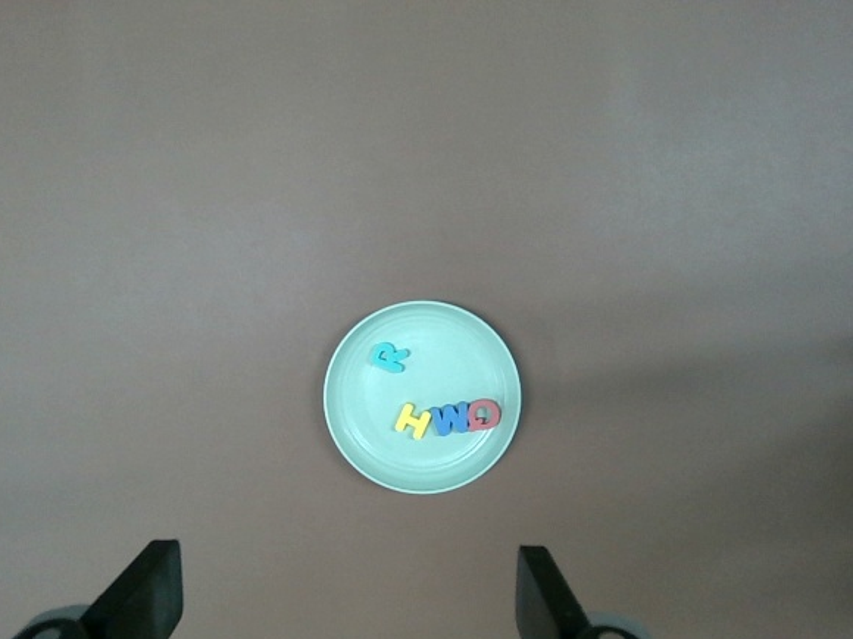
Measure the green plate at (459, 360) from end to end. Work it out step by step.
Physical size ≈ 20.1 cm
Endpoints: (324, 397), (521, 397)
Size in the image = 521 − 324 = 197 px
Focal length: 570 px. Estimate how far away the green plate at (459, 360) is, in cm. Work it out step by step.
Depth = focal length × physical size ÷ size in the image = 570 × 20.1 ÷ 197 = 58.2 cm
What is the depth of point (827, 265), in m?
0.566
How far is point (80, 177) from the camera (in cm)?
59.1
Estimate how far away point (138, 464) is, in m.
0.628
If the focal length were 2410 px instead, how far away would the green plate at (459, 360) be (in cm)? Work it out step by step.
Depth = focal length × physical size ÷ size in the image = 2410 × 20.1 ÷ 197 = 245.9 cm
